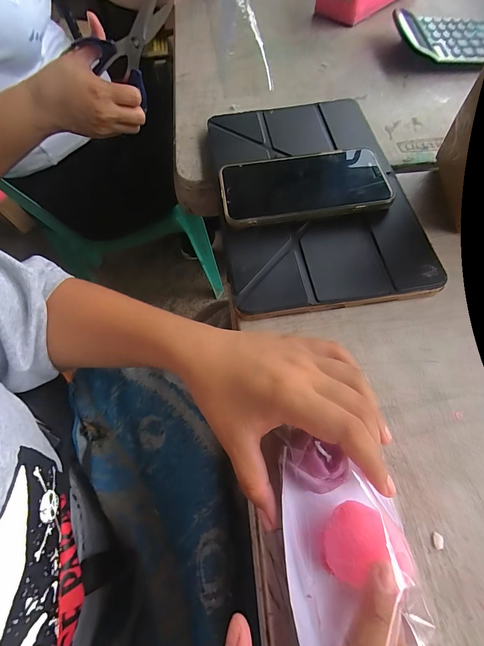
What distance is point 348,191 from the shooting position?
292 mm

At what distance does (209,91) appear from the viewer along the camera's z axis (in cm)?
41.3

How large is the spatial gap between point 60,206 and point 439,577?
90.4cm

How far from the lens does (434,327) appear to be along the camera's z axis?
25.9cm

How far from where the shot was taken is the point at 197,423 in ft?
0.965

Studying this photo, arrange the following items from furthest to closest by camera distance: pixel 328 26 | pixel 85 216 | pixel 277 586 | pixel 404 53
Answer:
pixel 85 216
pixel 328 26
pixel 404 53
pixel 277 586

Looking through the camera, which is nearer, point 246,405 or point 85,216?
point 246,405

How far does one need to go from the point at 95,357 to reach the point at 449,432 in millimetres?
287

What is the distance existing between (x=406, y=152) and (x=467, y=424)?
30.6 cm

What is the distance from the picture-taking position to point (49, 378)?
0.306 meters

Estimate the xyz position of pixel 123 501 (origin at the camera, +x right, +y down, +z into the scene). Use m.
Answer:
(-0.111, 0.168, 0.290)

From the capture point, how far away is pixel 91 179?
2.398ft

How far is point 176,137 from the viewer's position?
37.9 centimetres

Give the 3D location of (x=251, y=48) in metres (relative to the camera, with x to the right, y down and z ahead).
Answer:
(0.014, -0.414, 0.464)

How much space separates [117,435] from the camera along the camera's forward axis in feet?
1.007

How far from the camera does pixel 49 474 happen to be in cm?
23.0

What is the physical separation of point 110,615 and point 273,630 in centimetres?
19.0

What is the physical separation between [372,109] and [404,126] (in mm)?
46

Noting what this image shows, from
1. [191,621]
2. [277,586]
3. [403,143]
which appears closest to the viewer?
[277,586]

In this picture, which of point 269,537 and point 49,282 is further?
point 49,282

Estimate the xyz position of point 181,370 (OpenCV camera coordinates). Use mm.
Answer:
(-42, 34, 216)

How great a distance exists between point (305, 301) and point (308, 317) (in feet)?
0.056

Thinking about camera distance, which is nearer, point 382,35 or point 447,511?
point 447,511
